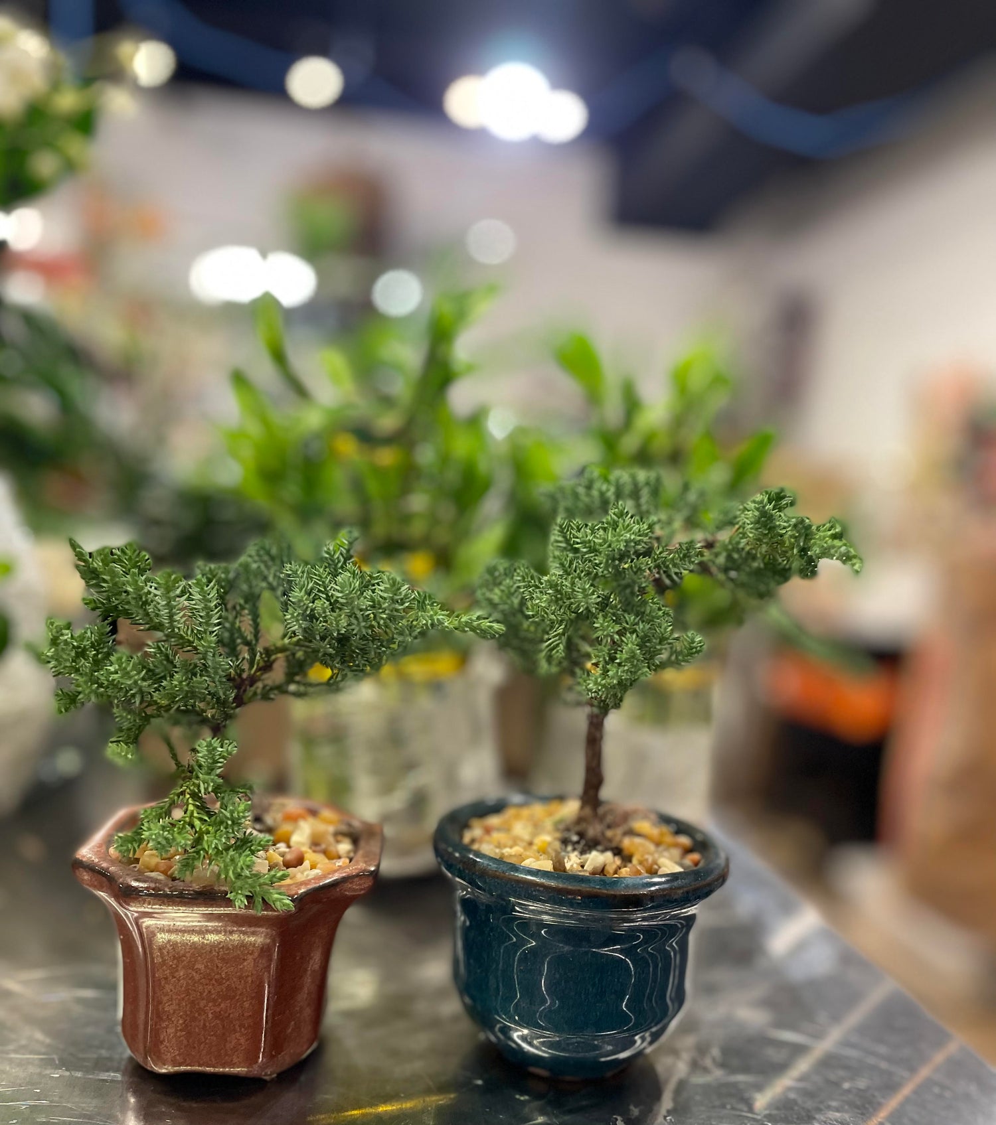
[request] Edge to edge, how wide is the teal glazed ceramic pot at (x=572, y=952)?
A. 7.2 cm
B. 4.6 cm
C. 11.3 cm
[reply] C. 11.3 cm
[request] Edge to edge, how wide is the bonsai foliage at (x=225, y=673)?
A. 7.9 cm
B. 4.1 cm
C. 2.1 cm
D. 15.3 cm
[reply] D. 15.3 cm
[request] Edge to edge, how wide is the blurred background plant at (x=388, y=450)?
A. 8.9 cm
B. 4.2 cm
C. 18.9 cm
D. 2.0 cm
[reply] C. 18.9 cm
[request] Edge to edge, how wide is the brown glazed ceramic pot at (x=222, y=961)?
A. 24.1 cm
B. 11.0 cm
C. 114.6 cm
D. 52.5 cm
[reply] B. 11.0 cm
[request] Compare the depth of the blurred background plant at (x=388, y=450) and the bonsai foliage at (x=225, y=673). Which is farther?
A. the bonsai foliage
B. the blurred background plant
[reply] B. the blurred background plant
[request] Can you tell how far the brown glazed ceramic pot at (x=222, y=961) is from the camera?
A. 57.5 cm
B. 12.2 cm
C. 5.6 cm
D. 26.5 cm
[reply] A. 57.5 cm
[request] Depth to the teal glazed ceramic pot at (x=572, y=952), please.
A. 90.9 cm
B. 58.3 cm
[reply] B. 58.3 cm
